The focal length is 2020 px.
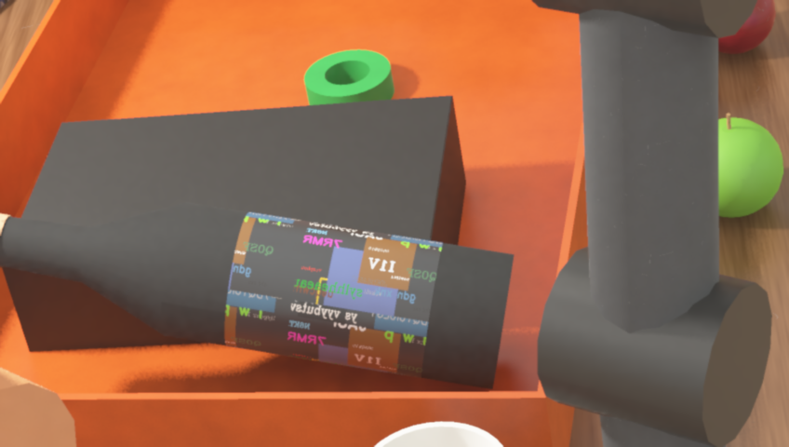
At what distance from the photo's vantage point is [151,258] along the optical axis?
1103 millimetres

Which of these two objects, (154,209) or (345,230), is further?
(154,209)

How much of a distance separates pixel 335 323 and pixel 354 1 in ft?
1.594

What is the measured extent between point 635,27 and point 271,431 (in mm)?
383

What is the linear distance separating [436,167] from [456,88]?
0.208 m

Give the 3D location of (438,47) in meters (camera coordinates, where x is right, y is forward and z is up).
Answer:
(0.032, 1.454, 0.126)

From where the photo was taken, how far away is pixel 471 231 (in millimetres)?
1266

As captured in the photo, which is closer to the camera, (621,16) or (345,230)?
(621,16)

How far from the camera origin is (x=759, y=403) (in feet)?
3.616

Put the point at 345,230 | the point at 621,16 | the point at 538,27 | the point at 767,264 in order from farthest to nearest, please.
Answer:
the point at 538,27
the point at 767,264
the point at 345,230
the point at 621,16

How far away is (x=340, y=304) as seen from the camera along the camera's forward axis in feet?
3.587

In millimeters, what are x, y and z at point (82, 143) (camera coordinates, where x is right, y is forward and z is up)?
(-199, 1289, 51)

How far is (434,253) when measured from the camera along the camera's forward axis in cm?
110.7

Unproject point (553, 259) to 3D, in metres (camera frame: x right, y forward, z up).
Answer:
(0.096, 1.230, -0.022)

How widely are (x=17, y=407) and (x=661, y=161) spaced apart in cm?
29.8

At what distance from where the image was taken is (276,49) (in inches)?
58.53

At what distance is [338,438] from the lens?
3.471ft

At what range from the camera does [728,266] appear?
1.203m

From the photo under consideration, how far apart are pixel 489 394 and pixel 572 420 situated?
10.2 centimetres

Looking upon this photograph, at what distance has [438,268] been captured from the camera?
3.606 ft

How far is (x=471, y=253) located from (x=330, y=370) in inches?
4.82

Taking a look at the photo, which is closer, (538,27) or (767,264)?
(767,264)

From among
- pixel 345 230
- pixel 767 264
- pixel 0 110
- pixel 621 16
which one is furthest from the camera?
pixel 0 110
